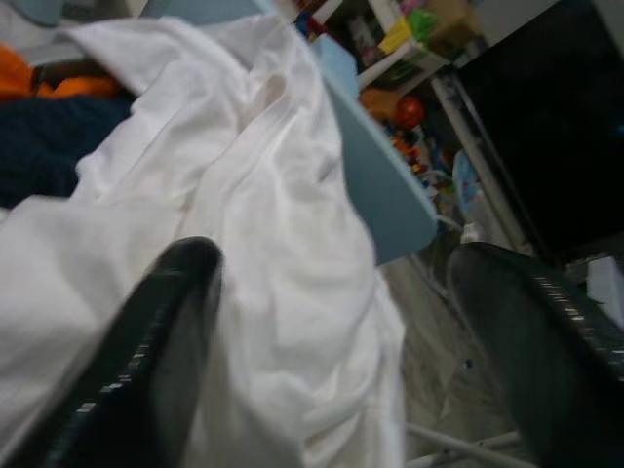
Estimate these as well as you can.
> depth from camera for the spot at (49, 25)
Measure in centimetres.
95.2cm
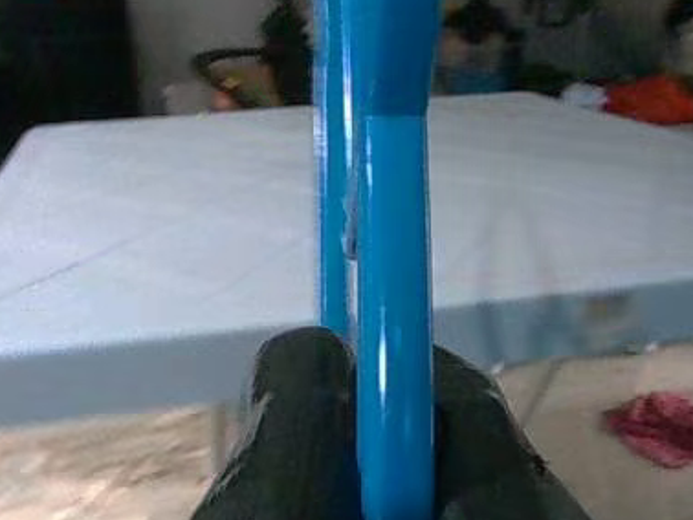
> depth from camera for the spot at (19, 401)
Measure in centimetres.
35.0cm
